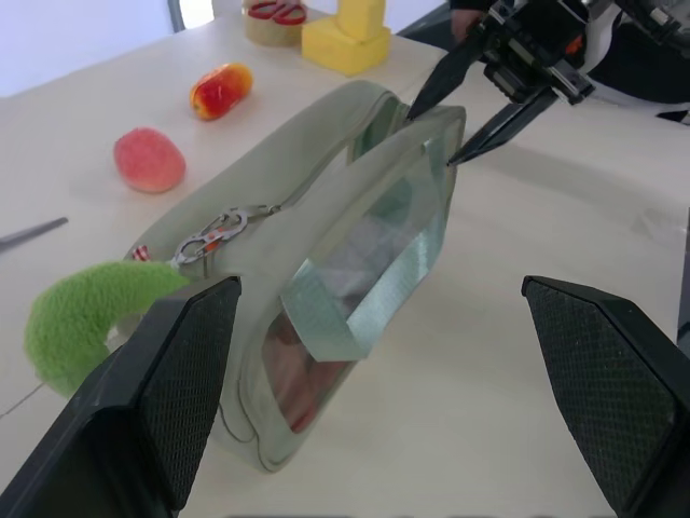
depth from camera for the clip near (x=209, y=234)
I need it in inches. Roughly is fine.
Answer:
around 8in
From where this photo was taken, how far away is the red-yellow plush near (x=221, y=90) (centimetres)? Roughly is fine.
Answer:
around 52cm
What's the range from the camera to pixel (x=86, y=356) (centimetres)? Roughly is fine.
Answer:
around 15cm
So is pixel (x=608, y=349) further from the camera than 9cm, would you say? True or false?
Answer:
false
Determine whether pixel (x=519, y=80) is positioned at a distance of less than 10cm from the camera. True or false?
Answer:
false
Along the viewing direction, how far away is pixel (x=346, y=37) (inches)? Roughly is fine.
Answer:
around 25in
